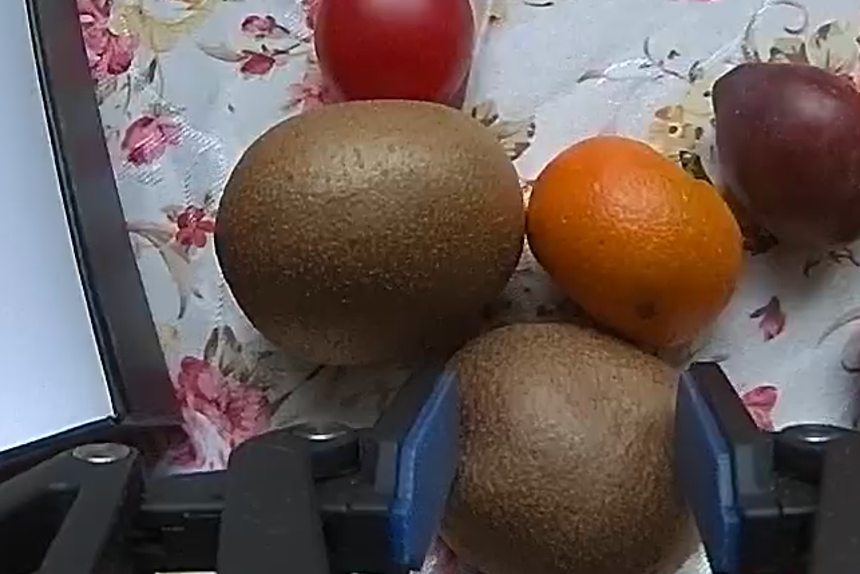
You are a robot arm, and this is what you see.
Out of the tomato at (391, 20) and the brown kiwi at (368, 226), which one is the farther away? The tomato
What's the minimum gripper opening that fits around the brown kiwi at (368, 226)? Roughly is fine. 5 cm
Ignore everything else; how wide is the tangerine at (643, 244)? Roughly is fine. 4 cm
